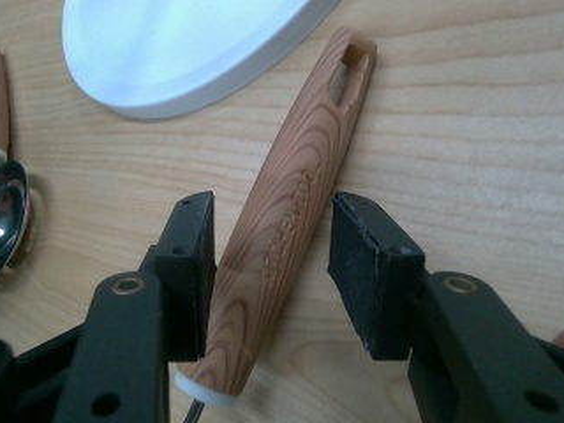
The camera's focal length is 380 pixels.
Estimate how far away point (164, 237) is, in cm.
7.9
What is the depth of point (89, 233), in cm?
19.3
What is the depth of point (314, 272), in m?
0.124
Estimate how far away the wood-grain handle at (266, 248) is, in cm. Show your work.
Actual size ≈ 11.6 cm
Edges: (206, 395), (356, 35)
Size in pixels = sqrt((356 - 206)^2 + (395 - 35)^2) = 390 px
Distance = focal length * actual size / size in pixels = 380 * 11.6 / 390 = 11.3 cm
